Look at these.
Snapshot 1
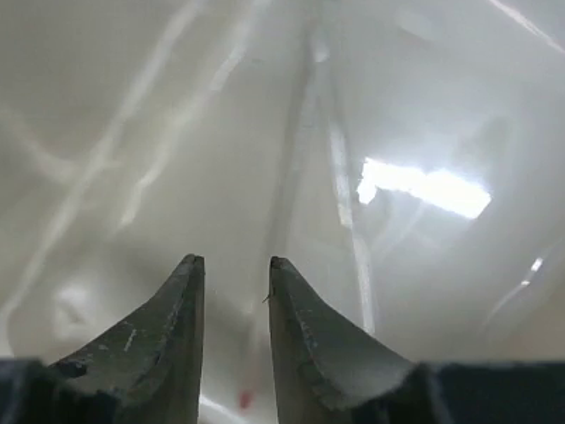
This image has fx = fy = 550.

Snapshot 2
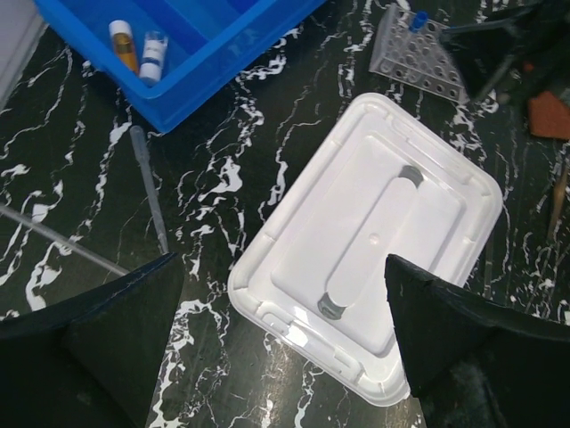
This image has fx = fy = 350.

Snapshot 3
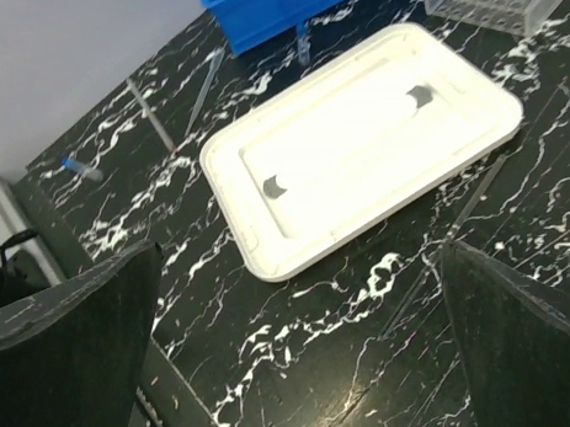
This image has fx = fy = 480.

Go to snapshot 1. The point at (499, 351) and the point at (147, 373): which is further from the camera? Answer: point at (499, 351)
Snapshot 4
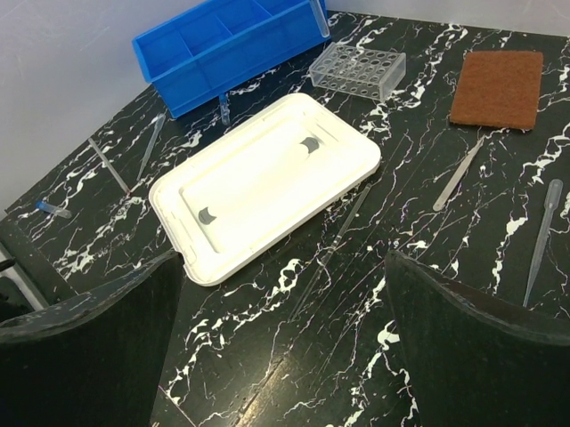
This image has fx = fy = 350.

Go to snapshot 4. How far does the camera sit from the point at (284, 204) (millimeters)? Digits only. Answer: 462
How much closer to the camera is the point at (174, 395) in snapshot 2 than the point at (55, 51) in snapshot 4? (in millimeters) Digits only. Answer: 294
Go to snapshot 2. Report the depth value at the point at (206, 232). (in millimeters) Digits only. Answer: 360
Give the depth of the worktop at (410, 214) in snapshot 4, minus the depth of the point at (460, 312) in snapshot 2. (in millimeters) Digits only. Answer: 327
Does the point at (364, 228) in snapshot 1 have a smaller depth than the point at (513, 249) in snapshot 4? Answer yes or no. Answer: Yes.
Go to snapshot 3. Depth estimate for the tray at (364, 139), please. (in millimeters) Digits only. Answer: 494
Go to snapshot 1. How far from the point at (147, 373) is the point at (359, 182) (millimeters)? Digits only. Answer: 166
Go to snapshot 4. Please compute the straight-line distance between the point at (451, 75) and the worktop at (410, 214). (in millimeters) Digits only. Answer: 260
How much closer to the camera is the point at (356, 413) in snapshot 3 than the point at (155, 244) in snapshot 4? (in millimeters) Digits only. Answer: 128
